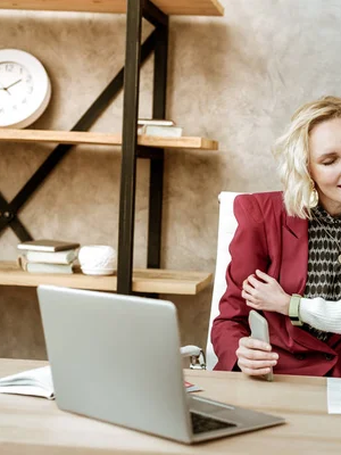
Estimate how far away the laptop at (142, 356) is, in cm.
108.8
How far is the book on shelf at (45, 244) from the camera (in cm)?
251.4
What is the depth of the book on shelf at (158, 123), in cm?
251.2
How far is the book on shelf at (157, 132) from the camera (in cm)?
248.8
